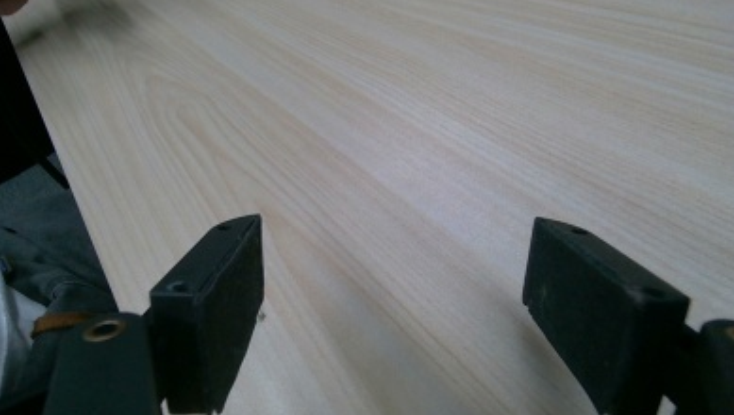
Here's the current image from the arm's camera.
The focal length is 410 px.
How far is the spot at (x=116, y=131) from where the picture was taken? Answer in a sentence. -> From the look of it, the spot at (x=116, y=131) is 9.0 inches from the camera.
How far do you reckon the spot at (x=155, y=104) is from the spot at (x=116, y=131)? Answer in a sentence. -> The 3D distance between the spot at (x=155, y=104) and the spot at (x=116, y=131) comes to 1.1 inches.
From where this photo was taken, how far away is the spot at (x=350, y=16)? Answer in a sentence. -> The camera is separated from the spot at (x=350, y=16) by 8.8 inches.
Answer this for the image: the spot at (x=255, y=119) closer to the camera than the spot at (x=155, y=104)? -> Yes
Figure out the depth difference between the spot at (x=297, y=82) and the closer spot at (x=387, y=180)
Answer in a sentence. -> How much farther the spot at (x=297, y=82) is than the spot at (x=387, y=180) from the camera: 2.0 inches.
Give me the depth of the spot at (x=80, y=191). Answer in a sentence. -> The spot at (x=80, y=191) is at a depth of 8.1 inches.
